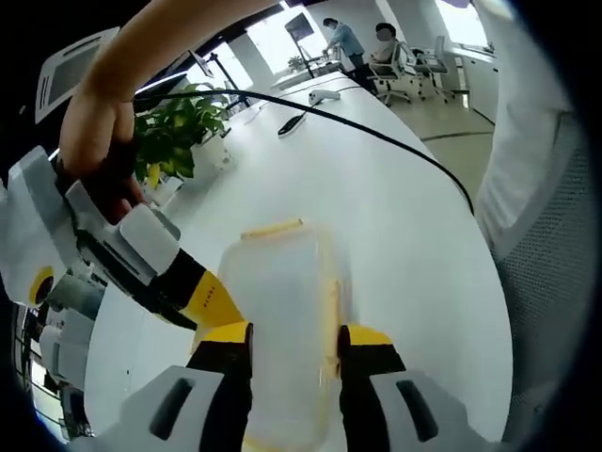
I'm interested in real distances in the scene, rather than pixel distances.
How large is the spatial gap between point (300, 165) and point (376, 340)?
1.155 feet

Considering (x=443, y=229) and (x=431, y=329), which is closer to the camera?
(x=431, y=329)

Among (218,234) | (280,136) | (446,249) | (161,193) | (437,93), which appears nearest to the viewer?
(446,249)

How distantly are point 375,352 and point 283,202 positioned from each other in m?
0.28

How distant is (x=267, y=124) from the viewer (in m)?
0.71

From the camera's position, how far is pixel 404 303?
154mm

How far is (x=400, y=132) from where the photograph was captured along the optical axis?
0.32 metres

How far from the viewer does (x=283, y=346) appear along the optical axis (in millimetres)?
175

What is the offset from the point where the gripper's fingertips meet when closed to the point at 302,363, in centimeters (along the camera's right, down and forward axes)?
(0.7, 7.0, 3.3)

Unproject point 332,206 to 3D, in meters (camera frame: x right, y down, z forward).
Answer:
(0.047, -0.037, 0.269)

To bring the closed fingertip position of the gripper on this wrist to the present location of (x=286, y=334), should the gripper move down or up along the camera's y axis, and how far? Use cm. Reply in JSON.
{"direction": "down", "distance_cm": 5.1}

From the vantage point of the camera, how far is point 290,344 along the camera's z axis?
174 millimetres

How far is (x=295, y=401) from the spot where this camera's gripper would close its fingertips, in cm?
10.4

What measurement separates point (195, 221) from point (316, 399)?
17.54 inches

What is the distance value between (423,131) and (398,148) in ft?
6.01

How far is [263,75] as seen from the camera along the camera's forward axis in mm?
3142

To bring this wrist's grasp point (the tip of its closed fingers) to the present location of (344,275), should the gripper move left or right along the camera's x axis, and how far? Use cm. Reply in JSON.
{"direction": "right", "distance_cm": 5.1}

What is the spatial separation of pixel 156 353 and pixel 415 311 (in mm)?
391

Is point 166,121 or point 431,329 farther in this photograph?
point 166,121

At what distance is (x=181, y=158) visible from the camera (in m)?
0.44

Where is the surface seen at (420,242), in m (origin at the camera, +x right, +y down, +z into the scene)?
(0.130, 0.010, 0.181)

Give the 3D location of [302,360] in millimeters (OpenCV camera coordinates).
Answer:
(4, 118, 159)

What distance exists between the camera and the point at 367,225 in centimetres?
22.6

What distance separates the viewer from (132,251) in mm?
66

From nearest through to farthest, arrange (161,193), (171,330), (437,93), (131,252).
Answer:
1. (131,252)
2. (171,330)
3. (161,193)
4. (437,93)

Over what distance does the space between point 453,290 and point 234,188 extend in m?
0.45
